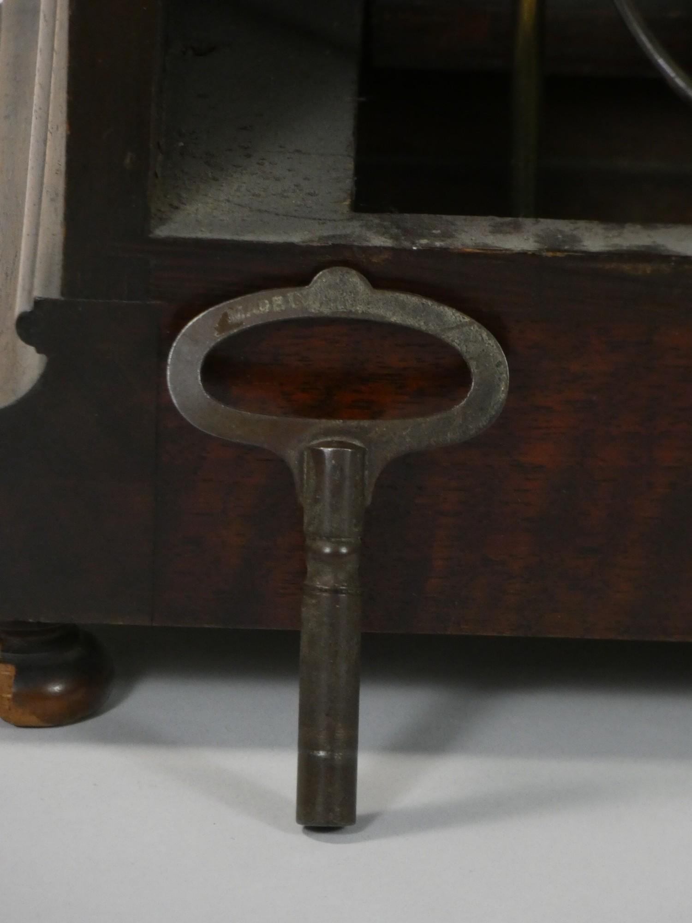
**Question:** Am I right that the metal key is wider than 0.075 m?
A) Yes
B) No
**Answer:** B) No

